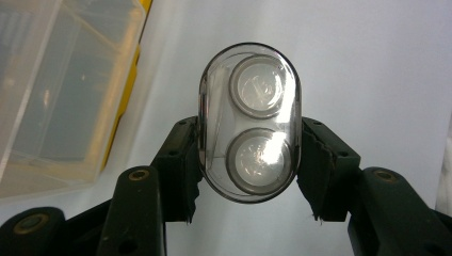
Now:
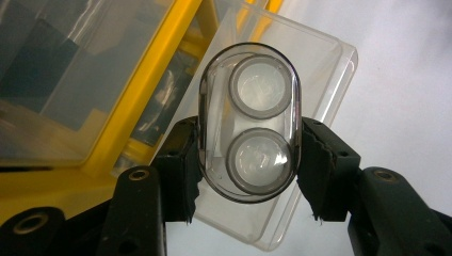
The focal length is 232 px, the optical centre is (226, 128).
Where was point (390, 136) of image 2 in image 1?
[327, 71]
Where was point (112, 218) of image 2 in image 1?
on the gripper
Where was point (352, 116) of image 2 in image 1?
hidden
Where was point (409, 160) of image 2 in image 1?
[355, 95]
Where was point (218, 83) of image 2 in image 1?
moved
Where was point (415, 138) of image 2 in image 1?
[356, 67]
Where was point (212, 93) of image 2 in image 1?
moved
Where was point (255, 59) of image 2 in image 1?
moved
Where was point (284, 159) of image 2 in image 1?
moved
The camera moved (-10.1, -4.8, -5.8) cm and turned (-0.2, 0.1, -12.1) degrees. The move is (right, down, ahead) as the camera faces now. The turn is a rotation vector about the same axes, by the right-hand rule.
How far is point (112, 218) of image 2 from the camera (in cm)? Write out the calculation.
In image 1: it moves with the camera, so can't triangulate
Depth by eye ≈ 5.4 cm
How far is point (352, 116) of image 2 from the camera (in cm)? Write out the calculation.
In image 1: hidden, so can't triangulate
Depth by eye ≈ 31.3 cm
